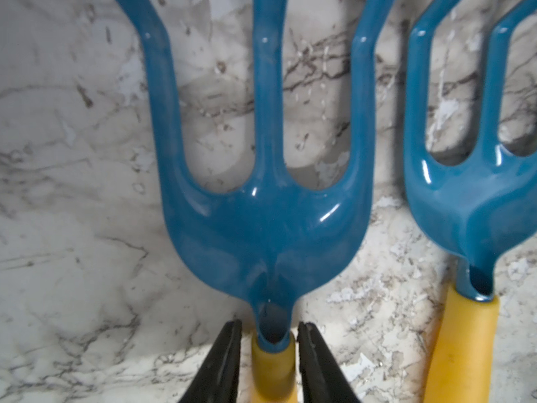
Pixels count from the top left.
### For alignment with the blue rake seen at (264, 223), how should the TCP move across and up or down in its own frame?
The offset is 0.2cm to the left and 4.8cm up.

